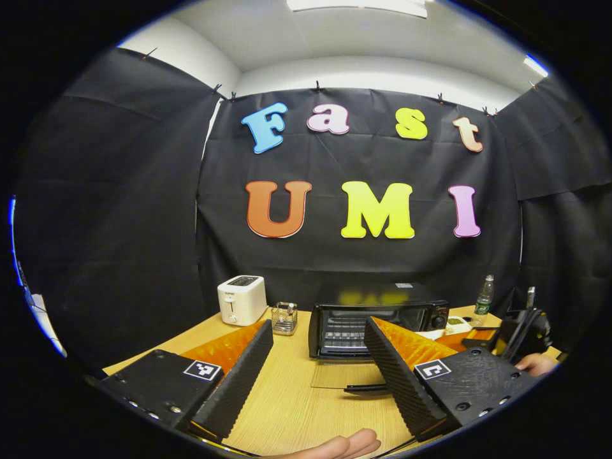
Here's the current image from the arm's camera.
> How far back from the lens is the black electric oven at (345,325)? In metres, please.
0.559
> How far back from the lens is the white toaster at (242,299)? In metres, please.
0.582
> How far back from the lens is the point at (322,237)? In metres, please.
0.890
> How far back from the lens is the point at (317,184)? In metres, please.
0.914
